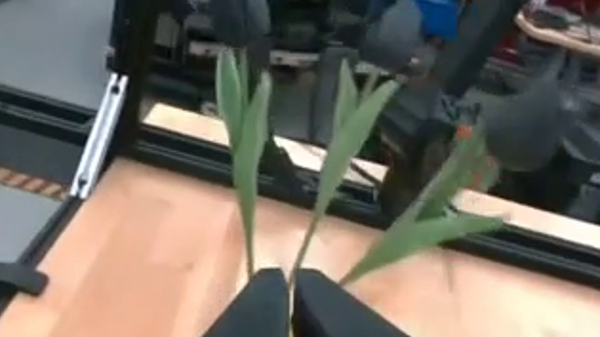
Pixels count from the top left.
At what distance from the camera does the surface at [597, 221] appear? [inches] 89.5 inches
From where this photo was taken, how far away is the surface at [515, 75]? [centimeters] 381.4 centimeters
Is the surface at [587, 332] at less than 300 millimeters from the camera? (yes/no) no
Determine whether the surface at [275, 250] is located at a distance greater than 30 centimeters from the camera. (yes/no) yes
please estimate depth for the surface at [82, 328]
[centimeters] 49.3 centimeters
